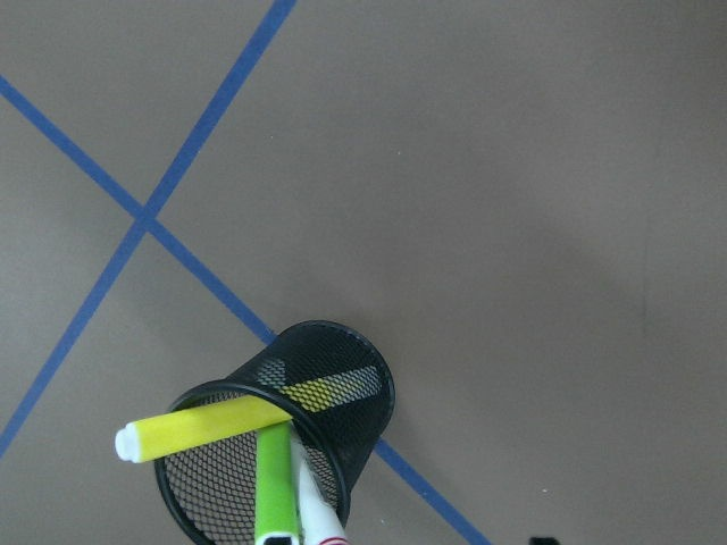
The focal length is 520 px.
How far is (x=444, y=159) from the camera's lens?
0.260 meters

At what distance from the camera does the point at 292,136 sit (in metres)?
0.281

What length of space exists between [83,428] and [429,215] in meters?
0.293

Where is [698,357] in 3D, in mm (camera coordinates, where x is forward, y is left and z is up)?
(245, -157, -41)

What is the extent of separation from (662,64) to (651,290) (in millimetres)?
100

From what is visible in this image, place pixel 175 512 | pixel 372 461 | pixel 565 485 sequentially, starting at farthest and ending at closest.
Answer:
pixel 372 461 → pixel 565 485 → pixel 175 512

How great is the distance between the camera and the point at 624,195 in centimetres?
24.0

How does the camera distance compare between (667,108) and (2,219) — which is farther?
(2,219)

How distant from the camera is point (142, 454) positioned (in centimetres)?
20.0

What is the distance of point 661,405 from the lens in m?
0.255

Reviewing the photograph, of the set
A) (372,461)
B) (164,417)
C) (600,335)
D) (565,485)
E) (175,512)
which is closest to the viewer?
(164,417)

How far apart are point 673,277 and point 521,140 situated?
0.309ft

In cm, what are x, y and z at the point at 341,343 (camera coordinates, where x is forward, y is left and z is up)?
(28.2, 1.2, -3.9)

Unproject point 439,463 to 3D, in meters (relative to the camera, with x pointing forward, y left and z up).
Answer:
(0.297, -0.043, -0.109)

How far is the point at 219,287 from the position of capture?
0.315 m

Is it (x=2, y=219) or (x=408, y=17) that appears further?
(x=2, y=219)

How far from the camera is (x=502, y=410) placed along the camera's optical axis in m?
0.279

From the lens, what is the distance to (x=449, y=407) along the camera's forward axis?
28.7 cm

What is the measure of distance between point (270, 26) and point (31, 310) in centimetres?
25.7

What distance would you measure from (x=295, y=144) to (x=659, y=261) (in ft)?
0.619

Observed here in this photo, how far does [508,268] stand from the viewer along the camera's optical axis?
26.3cm

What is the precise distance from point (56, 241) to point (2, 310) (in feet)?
0.257

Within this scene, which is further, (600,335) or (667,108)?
(600,335)
